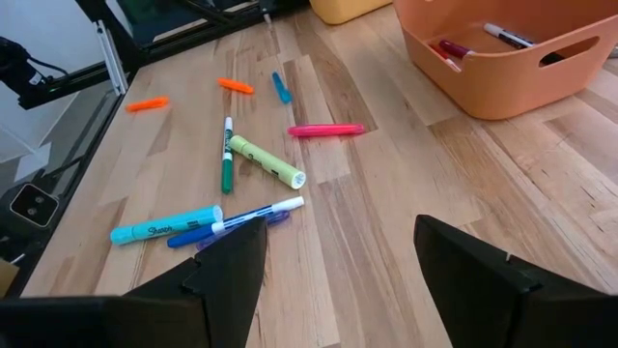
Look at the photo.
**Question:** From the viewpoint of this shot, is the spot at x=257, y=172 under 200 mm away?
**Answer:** no

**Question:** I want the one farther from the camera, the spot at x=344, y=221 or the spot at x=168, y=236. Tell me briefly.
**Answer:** The spot at x=168, y=236 is the more distant one.

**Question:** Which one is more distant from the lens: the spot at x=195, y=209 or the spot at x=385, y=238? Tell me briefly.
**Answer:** The spot at x=195, y=209, by depth.

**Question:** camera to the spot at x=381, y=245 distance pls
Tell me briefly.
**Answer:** Looks like 247 mm.

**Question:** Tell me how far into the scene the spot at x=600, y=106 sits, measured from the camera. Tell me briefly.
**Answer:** The depth is 277 mm.

